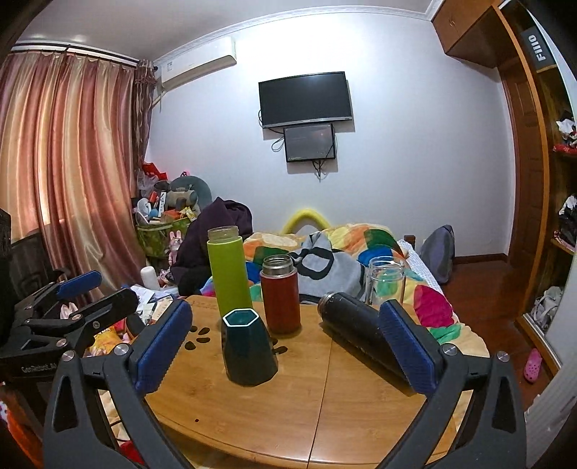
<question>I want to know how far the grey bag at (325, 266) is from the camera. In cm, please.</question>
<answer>66.9 cm</answer>
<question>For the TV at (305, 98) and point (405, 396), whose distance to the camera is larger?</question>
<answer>the TV at (305, 98)</answer>
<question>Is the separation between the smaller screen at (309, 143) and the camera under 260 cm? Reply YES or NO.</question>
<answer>YES</answer>
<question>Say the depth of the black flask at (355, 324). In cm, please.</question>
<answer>28.8 cm</answer>
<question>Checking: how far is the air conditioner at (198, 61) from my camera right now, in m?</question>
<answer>1.521 m</answer>
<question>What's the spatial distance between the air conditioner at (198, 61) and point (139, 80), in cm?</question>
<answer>72.7 cm</answer>
